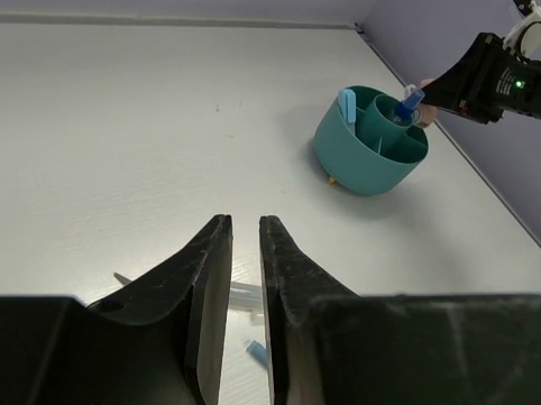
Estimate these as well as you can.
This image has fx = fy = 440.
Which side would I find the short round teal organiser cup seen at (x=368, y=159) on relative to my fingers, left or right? right
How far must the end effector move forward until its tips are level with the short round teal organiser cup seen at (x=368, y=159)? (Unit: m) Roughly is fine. 0.29 metres
